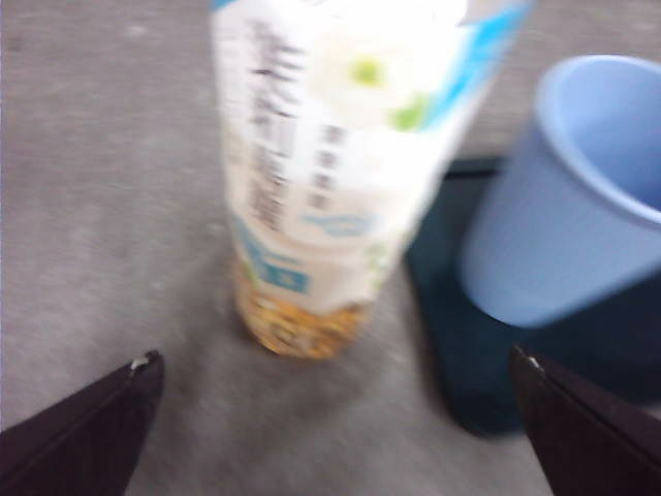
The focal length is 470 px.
**Question:** Depth of the spot at pixel <186, 470> from the viewer? In mm, please.
**Answer:** 192

**Question:** Please tell me the depth of the spot at pixel <243, 378> as seen from the camera. In mm, please.
**Answer:** 214

**Question:** Please compute the straight-line distance between the spot at pixel <243, 378> and the spot at pixel <51, 343>. In mm, please.
**Answer:** 87

**Question:** Quick one: depth of the spot at pixel <205, 240>? In mm, please.
**Answer:** 249

